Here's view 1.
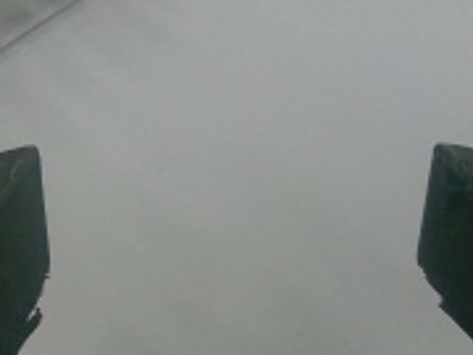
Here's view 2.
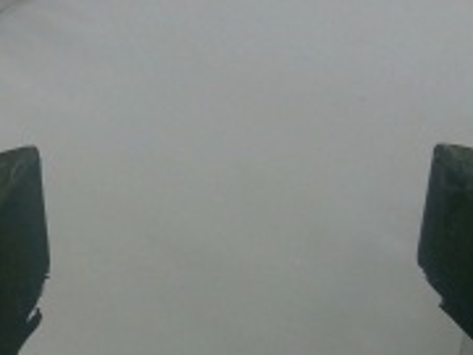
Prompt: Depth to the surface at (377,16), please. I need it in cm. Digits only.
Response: 31.6

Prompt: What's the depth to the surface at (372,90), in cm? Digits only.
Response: 27.5

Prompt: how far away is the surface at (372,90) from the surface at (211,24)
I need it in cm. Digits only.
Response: 9.3

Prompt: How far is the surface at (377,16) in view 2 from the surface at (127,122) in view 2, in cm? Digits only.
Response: 15.2

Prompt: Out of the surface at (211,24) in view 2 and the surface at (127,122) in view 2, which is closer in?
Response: surface at (127,122) in view 2

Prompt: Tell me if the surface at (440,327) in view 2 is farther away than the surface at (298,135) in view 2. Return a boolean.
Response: false

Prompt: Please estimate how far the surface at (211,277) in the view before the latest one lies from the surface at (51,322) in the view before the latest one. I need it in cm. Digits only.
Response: 5.3

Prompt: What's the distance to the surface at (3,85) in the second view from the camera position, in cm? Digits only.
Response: 26.8

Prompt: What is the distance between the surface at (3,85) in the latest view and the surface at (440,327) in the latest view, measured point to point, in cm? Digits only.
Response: 21.6

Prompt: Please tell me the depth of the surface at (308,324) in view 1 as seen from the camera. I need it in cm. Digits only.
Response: 18.1

